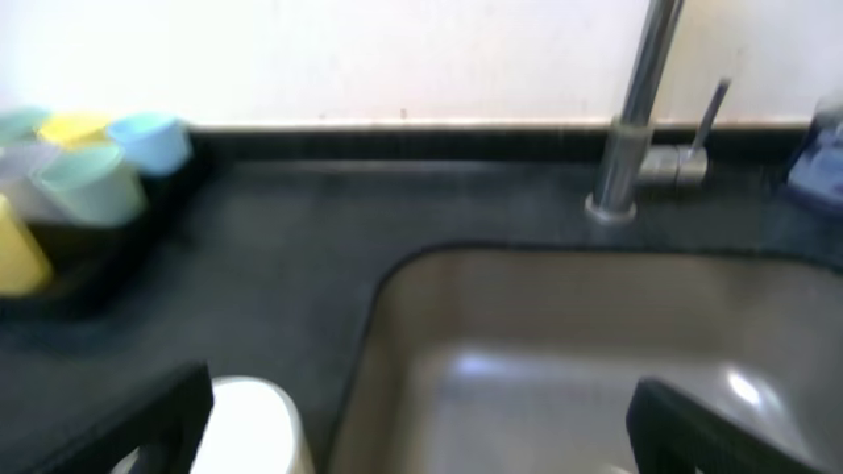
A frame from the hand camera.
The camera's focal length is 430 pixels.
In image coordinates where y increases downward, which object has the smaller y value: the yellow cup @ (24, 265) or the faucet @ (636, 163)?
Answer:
the faucet
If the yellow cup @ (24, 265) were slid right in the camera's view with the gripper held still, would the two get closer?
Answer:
yes
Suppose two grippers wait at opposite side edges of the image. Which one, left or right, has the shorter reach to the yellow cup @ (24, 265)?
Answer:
left
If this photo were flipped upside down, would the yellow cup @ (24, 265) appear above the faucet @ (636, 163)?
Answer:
yes
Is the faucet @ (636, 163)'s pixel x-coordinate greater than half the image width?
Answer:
yes
